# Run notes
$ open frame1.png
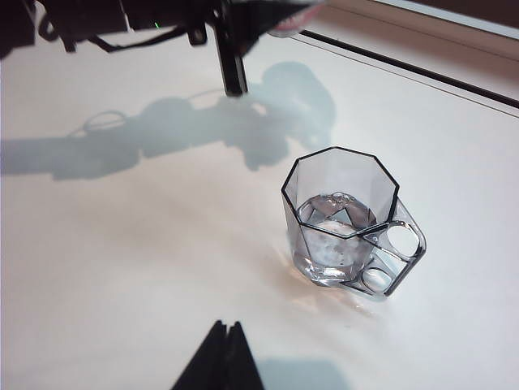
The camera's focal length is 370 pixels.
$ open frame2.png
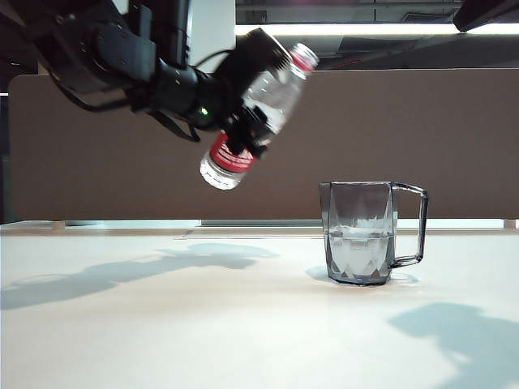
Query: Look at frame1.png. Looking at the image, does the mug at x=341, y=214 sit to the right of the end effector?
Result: yes
